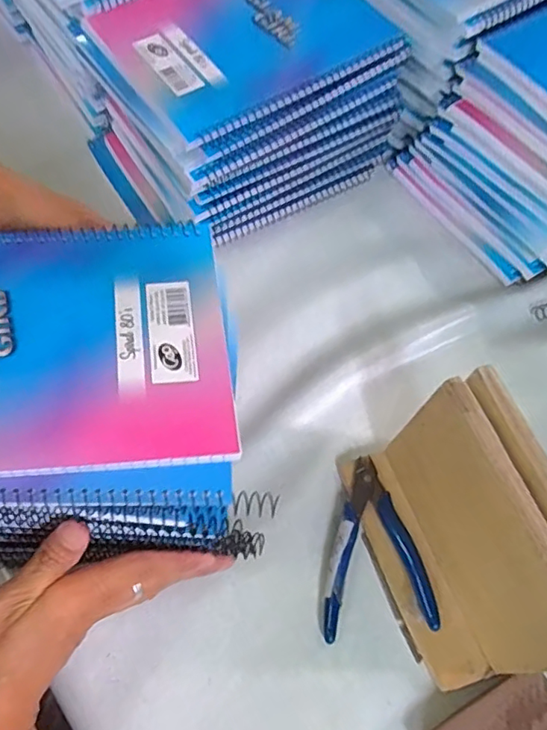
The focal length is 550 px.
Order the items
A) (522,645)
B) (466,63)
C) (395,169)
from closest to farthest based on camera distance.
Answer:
(522,645), (466,63), (395,169)

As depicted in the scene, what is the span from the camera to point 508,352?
1.554ft

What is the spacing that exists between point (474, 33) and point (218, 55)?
19.3 cm

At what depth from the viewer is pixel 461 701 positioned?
324 mm

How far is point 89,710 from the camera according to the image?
0.295 metres

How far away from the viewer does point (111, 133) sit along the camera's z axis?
0.525 metres

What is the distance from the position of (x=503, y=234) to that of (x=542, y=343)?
0.097 metres

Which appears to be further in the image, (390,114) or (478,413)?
(390,114)

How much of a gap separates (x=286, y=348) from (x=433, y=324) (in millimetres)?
123

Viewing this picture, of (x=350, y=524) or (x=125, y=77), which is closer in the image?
(x=350, y=524)

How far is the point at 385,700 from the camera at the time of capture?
1.066 ft

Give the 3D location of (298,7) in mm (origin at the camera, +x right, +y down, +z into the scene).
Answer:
(12, -266, 485)

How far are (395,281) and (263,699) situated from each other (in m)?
0.345

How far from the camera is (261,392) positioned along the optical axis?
0.421 m

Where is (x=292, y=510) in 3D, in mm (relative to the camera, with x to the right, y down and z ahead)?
(12, 106, 383)

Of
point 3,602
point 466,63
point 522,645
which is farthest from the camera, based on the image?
point 466,63

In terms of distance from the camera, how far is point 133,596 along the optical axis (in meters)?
0.287

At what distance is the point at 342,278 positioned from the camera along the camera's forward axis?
49.3 cm

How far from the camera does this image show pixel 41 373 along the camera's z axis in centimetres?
26.7

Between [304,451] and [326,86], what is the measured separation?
27.1 cm

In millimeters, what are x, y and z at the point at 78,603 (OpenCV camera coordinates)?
(-99, 121, 252)

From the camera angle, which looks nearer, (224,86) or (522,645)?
(522,645)

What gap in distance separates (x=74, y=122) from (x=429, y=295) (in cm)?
35.7
